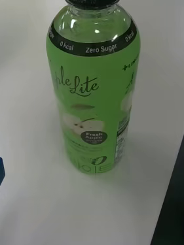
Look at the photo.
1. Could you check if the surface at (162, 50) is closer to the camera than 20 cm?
No
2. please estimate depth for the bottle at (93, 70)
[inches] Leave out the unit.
5.9
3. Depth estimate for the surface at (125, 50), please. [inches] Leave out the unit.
5.8
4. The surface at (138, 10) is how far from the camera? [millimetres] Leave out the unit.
449
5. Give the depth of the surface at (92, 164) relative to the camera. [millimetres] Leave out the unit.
252
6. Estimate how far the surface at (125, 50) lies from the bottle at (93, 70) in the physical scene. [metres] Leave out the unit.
0.023
